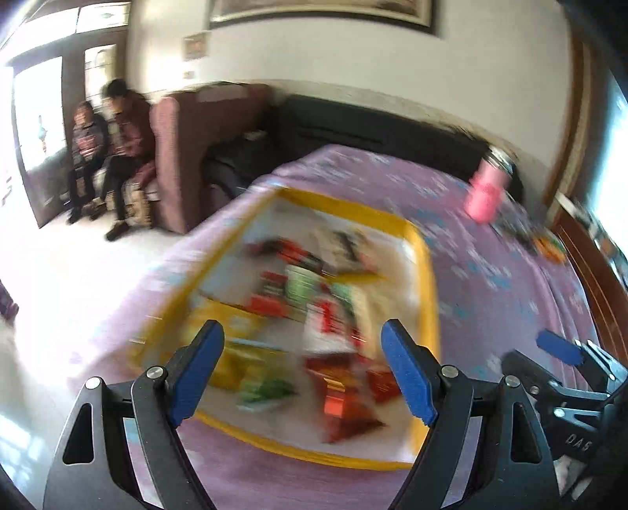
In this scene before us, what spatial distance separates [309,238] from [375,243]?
9.4 centimetres

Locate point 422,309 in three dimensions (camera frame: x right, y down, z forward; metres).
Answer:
(0.129, 0.055, 0.231)

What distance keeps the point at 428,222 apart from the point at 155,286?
446 millimetres

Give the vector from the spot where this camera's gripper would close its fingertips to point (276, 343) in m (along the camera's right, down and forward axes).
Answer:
(-0.022, 0.042, 0.075)

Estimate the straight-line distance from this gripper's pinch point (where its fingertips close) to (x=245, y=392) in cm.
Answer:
7.2

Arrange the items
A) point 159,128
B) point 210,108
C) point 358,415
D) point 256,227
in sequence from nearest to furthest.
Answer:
point 358,415 < point 256,227 < point 159,128 < point 210,108

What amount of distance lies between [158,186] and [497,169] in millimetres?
1569

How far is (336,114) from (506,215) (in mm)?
1267

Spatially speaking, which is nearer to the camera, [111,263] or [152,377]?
[152,377]

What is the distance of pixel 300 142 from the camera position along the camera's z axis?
1503 mm

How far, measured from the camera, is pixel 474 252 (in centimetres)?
35.7

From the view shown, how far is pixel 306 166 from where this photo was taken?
0.520 meters

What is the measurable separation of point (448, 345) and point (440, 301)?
6.7 cm

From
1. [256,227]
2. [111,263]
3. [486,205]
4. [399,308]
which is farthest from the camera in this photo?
[111,263]

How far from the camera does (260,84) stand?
1428 millimetres

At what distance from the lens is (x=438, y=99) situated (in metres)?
1.204

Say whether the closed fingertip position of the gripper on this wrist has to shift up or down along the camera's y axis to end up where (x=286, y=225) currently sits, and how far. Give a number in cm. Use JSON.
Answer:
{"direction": "up", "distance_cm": 8.0}

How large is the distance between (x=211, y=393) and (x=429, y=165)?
1.598 metres

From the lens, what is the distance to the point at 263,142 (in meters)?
1.444

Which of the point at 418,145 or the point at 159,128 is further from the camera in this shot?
the point at 418,145

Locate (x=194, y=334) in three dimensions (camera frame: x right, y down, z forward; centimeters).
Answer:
(-8.4, 6.0, 17.0)

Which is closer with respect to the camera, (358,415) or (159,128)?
(358,415)

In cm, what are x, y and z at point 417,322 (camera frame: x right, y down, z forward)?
(12.6, 7.1, 23.6)

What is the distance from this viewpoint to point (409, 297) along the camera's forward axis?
26.7 cm

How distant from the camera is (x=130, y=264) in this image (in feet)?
3.945

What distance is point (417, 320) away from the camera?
238mm

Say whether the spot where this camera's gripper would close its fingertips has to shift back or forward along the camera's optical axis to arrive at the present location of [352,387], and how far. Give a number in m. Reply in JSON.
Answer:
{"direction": "forward", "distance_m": 0.022}
